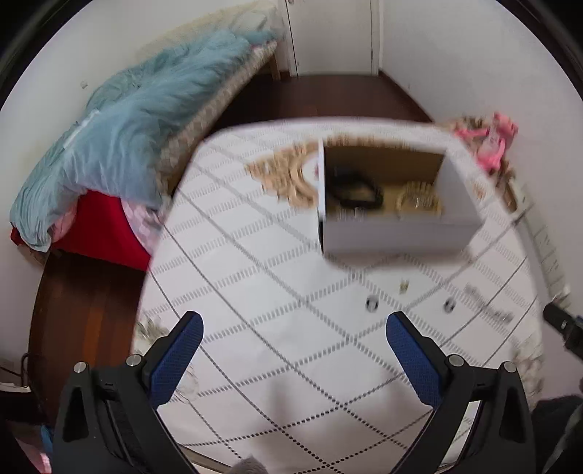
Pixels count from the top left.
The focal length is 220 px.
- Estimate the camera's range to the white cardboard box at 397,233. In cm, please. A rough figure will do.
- 21cm from the camera.
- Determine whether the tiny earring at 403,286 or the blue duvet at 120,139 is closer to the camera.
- Going with the tiny earring.
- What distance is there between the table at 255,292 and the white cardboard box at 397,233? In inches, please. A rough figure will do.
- 6in or so.
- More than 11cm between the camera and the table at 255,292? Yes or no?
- Yes
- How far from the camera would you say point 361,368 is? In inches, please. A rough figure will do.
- It's about 7in away.
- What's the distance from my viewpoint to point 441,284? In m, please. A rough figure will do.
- Depth: 0.22m.
